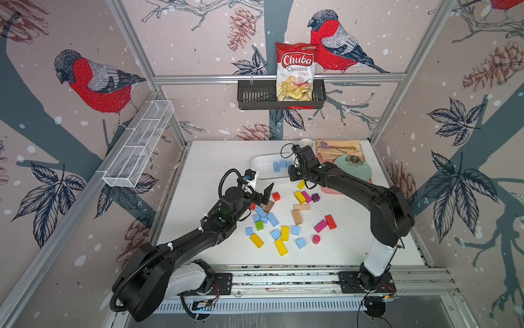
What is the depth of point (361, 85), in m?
1.00
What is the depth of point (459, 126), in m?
0.70
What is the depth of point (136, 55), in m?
0.84
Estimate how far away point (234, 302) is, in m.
0.71
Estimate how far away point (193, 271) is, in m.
0.60
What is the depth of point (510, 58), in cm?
55.6
